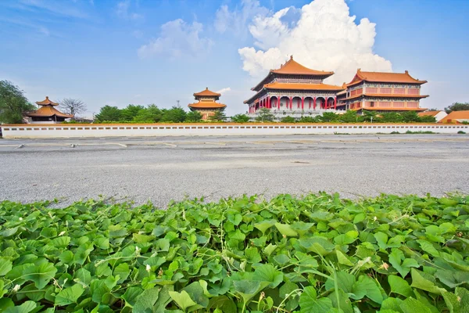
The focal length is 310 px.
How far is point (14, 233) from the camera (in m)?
0.77
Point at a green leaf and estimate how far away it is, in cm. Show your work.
Pixel: (424, 282)
Endpoints: (410, 273), (444, 292)
Size in the image = sqrt((444 - 410)^2 + (292 - 273)^2) = 39 px
Actual size: about 9.0 cm
Depth = focal length * actual size / size in the image = 310 * 9.0 / 39 = 71.5 cm
